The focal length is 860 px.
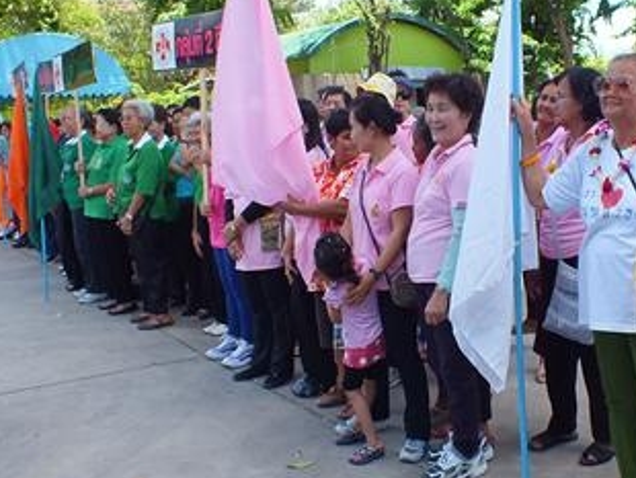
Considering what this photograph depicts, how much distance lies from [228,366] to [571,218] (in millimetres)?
2761

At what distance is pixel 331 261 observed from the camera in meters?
4.07

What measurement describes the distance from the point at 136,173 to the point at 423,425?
365cm

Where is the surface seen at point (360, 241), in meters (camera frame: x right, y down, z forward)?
(0.20, 0.01, 4.08)

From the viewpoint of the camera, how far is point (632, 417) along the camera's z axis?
312 centimetres

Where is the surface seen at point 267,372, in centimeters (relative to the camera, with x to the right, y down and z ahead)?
(-31, 86, 564)

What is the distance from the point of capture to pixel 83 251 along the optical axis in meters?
8.34

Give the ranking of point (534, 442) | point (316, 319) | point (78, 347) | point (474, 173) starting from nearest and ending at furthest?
point (474, 173) < point (534, 442) < point (316, 319) < point (78, 347)

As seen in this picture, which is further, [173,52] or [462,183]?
[173,52]

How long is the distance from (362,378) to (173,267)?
374cm

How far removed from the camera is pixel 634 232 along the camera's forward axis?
9.71 ft

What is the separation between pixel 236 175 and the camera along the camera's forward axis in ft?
14.9

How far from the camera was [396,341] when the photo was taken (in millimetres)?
4018

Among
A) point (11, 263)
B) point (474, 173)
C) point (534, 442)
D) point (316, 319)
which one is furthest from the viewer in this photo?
point (11, 263)

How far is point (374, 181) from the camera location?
400cm

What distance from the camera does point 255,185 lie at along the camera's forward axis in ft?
14.7

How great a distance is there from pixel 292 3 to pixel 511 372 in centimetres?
3892

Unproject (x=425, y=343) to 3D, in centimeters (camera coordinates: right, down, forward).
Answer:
(52, 51, 414)

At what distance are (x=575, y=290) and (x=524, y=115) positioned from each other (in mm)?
994

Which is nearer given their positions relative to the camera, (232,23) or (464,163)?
(464,163)

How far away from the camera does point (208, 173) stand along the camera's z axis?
5.99m

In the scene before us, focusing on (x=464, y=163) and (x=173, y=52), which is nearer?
(x=464, y=163)

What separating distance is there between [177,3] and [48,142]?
11944mm
